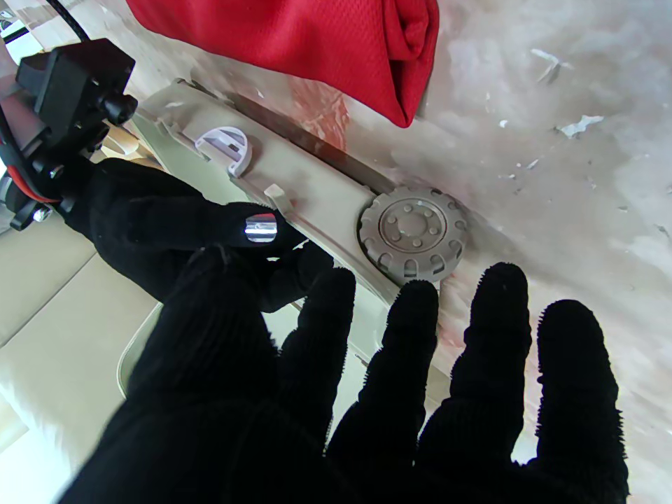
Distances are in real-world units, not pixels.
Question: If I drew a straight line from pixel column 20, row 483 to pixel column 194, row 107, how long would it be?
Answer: 554 millimetres

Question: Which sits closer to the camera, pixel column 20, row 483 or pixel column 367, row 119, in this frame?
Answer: Pixel column 367, row 119

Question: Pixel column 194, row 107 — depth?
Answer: 261 millimetres

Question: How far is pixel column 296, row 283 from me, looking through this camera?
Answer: 221 millimetres

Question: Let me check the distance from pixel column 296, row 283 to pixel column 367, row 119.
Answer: 100 millimetres

